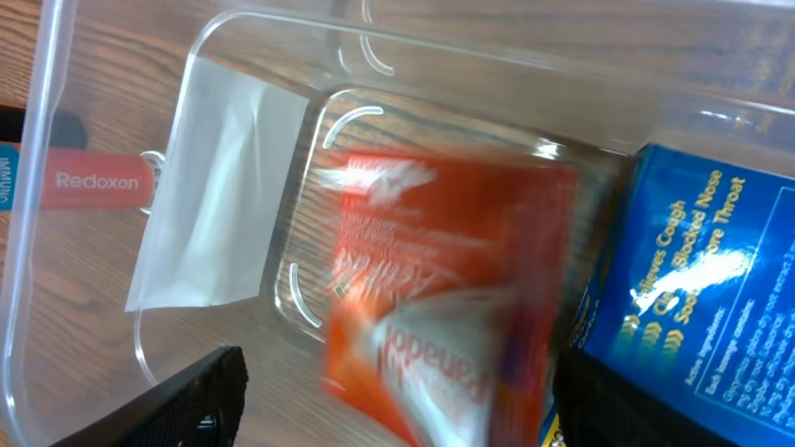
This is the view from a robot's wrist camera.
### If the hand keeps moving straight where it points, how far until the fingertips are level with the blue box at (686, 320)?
0.9 centimeters

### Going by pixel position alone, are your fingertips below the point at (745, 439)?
no

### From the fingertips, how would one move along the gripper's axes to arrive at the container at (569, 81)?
6.2 centimeters right; 5.7 centimeters up; 7.9 centimeters forward

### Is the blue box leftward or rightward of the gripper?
right

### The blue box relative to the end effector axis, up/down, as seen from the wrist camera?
0.8 centimeters up

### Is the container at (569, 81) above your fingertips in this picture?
yes

